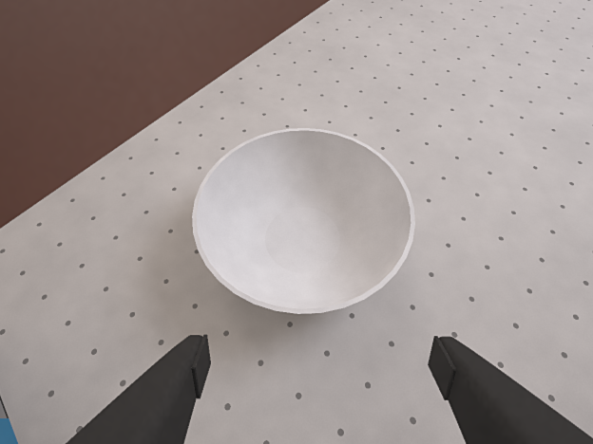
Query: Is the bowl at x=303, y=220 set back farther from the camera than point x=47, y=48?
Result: No.
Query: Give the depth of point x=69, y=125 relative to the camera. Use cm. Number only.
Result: 134.9
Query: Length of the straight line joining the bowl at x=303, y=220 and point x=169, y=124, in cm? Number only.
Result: 20.0
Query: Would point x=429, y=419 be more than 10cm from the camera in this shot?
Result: Yes.
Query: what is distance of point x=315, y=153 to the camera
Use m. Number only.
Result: 0.287
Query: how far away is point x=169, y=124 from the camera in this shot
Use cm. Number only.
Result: 36.1
